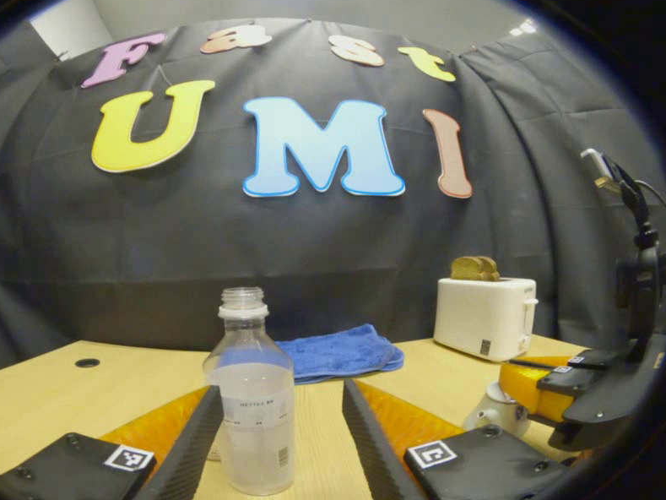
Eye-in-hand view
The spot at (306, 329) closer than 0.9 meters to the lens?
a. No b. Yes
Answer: b.
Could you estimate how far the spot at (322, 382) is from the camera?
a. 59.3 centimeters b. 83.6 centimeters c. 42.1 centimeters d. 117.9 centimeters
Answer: c.
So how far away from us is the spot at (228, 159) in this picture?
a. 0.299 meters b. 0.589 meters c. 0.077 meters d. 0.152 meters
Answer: b.
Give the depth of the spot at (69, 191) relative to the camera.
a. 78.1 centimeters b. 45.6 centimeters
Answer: b.
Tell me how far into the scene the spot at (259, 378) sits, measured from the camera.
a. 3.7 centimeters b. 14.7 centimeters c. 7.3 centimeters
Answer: b.
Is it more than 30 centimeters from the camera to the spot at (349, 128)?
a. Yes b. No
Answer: a.
